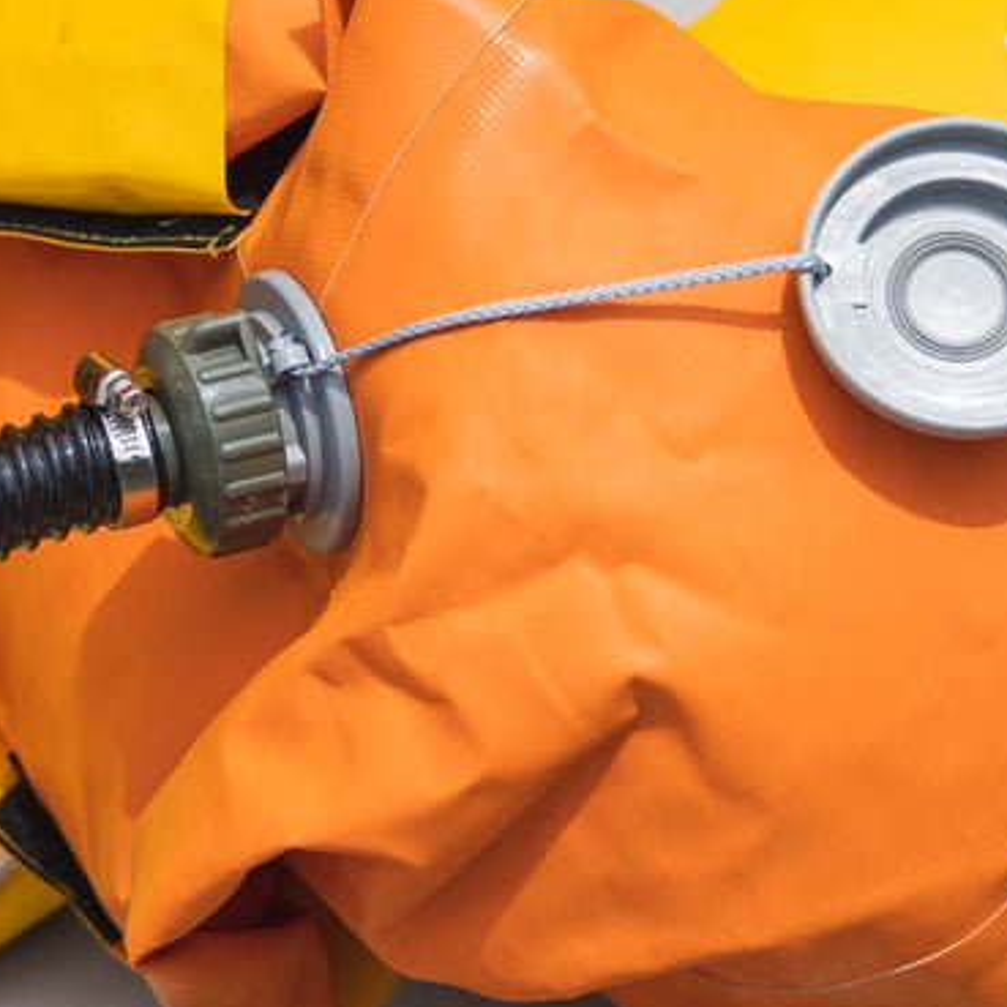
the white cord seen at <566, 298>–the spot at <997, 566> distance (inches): 4.5
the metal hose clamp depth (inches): 34.8
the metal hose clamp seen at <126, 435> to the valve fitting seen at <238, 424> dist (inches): 1.1
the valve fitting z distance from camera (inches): 34.5
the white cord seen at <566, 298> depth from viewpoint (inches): 33.5
